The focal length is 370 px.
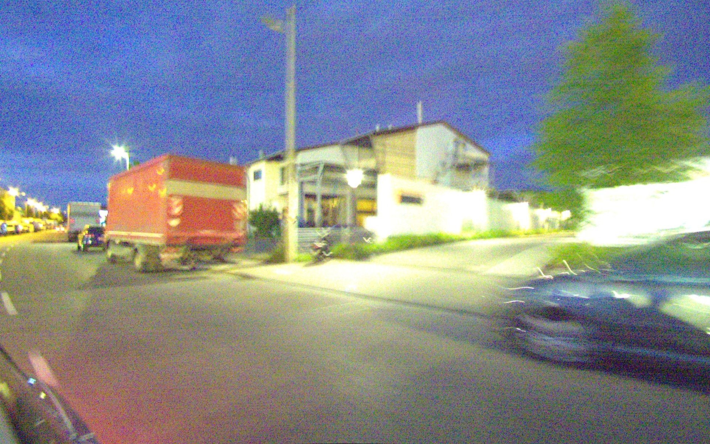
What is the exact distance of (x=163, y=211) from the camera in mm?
10502

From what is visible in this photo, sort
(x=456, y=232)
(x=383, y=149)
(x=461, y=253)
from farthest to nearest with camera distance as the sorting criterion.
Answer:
(x=383, y=149) → (x=456, y=232) → (x=461, y=253)

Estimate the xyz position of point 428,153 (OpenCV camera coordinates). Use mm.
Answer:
(8599, -7071, 40079)

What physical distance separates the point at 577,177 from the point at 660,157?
82.1 inches

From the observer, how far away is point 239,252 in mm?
12164

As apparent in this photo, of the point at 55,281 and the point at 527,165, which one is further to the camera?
the point at 527,165

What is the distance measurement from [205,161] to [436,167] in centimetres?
3286

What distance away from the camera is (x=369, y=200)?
41.8 m

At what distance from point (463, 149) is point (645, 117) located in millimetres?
30126

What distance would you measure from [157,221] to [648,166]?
1409 cm

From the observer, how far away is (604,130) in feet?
35.8

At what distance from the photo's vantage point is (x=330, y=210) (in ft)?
135

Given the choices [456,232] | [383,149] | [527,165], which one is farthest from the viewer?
[383,149]

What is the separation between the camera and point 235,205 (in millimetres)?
11842

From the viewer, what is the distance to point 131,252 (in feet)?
43.2

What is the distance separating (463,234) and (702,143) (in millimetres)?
15954

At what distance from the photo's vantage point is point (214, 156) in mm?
11340

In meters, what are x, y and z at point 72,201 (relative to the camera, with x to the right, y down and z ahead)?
(-26.95, -1.86, 35.87)

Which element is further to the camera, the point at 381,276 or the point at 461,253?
the point at 461,253

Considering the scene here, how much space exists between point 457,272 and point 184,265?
8.50 metres

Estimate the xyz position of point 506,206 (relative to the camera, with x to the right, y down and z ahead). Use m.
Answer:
(16.14, -1.40, 38.04)

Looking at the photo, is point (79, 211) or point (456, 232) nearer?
point (456, 232)

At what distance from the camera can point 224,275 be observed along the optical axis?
12355 mm
